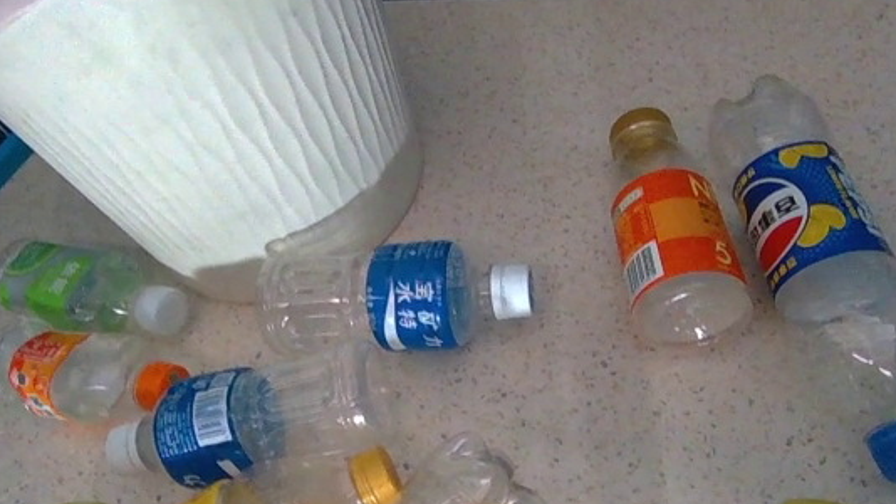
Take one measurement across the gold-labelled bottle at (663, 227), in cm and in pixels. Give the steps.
Real size ≈ 5.5 cm
Edges: (617, 240), (720, 212)
Apparent size = √((720 − 617)² + (240 − 212)²) = 107 px
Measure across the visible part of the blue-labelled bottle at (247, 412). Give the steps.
Real size ≈ 5.3 cm
Edges: (237, 368), (260, 464)
Apparent size = √((260 − 237)² + (464 − 368)²) = 99 px
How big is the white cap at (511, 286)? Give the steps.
Real size ≈ 3.0 cm
Edges: (511, 264), (511, 318)
Apparent size = 318 − 264 = 54 px
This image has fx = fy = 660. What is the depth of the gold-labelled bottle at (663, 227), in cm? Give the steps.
Depth = focal length × real size ÷ apparent size = 660 × 5.5 ÷ 107 = 33.9 cm
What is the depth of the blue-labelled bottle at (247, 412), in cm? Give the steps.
Depth = focal length × real size ÷ apparent size = 660 × 5.3 ÷ 99 = 35.3 cm
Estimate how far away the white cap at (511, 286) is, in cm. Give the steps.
Depth = focal length × real size ÷ apparent size = 660 × 3.0 ÷ 54 = 36.7 cm
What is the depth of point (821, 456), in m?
0.31
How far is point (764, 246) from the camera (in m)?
0.34
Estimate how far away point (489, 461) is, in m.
0.30
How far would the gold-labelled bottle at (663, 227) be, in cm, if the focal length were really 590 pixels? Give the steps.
Depth = focal length × real size ÷ apparent size = 590 × 5.5 ÷ 107 = 30.3 cm
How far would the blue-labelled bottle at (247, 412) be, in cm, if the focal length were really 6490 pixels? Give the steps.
Depth = focal length × real size ÷ apparent size = 6490 × 5.3 ÷ 99 = 347.4 cm
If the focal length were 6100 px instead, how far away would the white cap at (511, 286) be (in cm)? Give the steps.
Depth = focal length × real size ÷ apparent size = 6100 × 3.0 ÷ 54 = 338.9 cm
